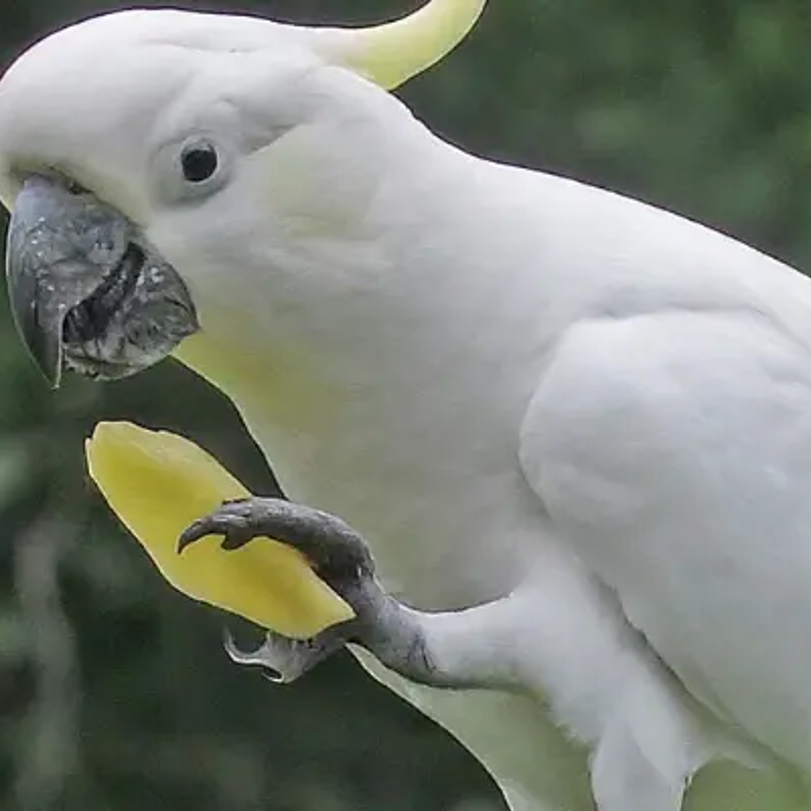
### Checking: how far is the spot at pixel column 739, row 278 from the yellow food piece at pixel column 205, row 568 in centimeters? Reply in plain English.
About 14.9 cm apart.

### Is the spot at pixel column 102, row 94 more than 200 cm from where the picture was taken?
No.

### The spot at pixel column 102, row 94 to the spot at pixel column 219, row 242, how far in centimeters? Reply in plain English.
My estimate is 4.0 cm.

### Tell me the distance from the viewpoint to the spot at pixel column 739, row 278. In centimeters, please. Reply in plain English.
Approximately 72.7 cm.

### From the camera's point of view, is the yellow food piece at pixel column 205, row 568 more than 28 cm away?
Yes.

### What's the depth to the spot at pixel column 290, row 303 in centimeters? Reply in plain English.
66.6 cm, roughly.

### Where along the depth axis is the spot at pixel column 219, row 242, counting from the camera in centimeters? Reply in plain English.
The depth is 65.6 cm.

